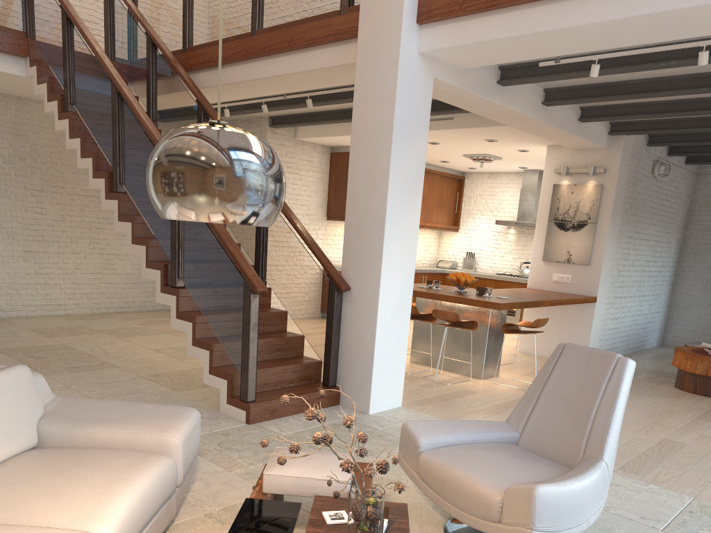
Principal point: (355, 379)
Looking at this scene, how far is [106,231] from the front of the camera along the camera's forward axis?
29.6 ft

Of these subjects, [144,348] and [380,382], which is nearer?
[380,382]

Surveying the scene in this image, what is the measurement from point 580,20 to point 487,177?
815 centimetres

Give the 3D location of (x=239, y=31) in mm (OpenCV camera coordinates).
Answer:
(-1157, -3462, 6023)

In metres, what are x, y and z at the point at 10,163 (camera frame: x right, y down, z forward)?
(-4.51, -2.82, 7.92)

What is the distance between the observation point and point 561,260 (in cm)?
810

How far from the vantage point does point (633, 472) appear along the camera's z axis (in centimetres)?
427

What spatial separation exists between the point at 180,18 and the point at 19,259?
3873 mm

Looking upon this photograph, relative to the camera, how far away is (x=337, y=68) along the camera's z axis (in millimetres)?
5251

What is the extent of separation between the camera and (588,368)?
318 centimetres

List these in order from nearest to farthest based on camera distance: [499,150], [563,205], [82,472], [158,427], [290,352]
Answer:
[82,472] < [158,427] < [290,352] < [563,205] < [499,150]

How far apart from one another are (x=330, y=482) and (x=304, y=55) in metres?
4.72

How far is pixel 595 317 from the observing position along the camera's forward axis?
7968 millimetres

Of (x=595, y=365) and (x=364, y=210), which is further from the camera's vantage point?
(x=364, y=210)

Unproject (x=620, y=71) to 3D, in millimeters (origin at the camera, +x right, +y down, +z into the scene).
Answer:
(2106, -2451, 4813)

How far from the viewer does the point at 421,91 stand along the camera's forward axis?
4.75 m

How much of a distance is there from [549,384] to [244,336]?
2296 millimetres

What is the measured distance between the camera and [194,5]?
645 cm

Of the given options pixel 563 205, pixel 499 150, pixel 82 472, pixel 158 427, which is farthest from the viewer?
pixel 499 150

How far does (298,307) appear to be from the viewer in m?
5.49

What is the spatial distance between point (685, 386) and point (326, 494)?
5.80 m

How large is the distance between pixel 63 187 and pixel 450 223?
7039 mm

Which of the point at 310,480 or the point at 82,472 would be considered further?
the point at 310,480
